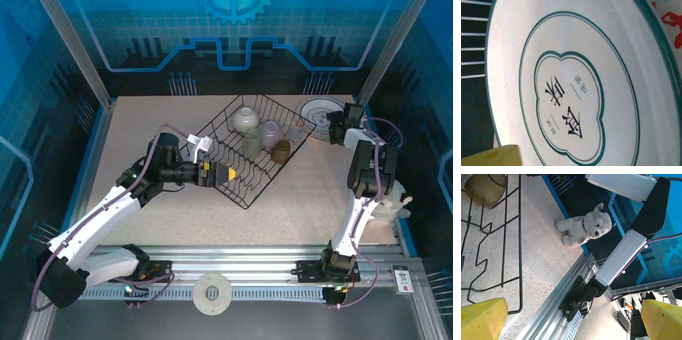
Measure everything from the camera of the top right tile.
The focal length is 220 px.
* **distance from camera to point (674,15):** 9.6 centimetres.
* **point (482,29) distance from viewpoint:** 27.2 centimetres.
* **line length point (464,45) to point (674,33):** 24.5 centimetres.
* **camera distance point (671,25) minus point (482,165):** 2.0 centimetres.
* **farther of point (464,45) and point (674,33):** Point (464,45).
